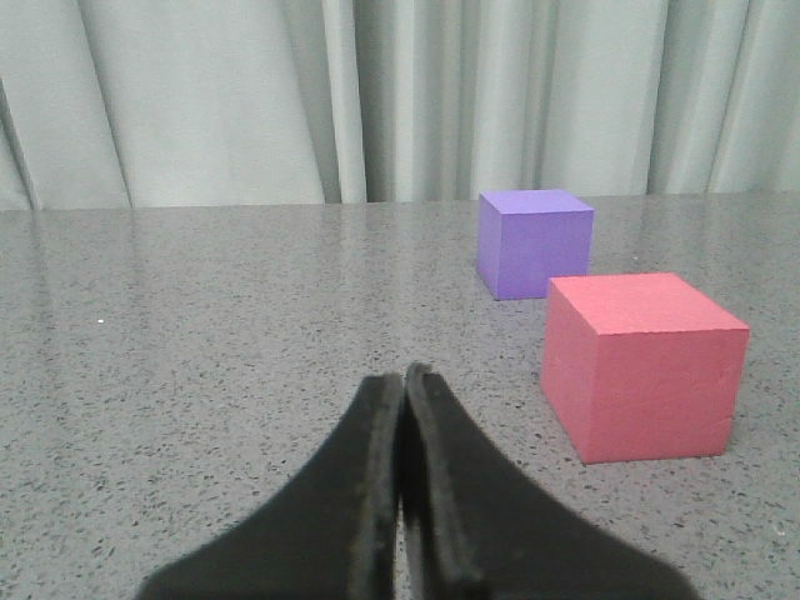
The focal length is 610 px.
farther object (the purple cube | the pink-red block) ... the purple cube
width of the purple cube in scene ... 8.0 cm
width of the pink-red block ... 8.5 cm
